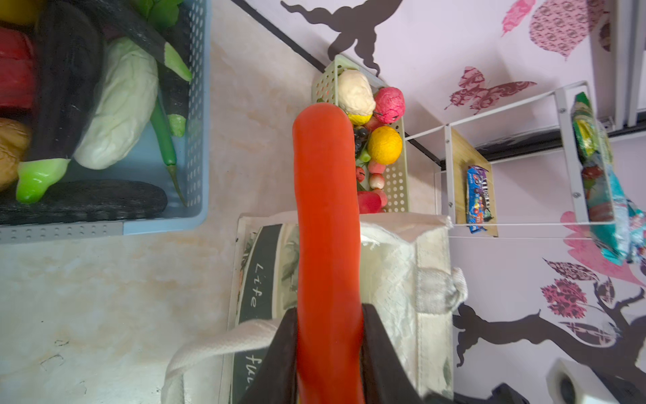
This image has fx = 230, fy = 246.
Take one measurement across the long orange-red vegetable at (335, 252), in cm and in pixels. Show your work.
Physical span ~ 2.3 cm
Opposite edges: (300, 254), (359, 252)
Apparent span = sqrt((359 - 300)**2 + (254 - 252)**2) = 59 px
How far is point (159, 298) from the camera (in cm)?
26.2
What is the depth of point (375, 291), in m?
0.24
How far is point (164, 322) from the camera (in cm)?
26.2
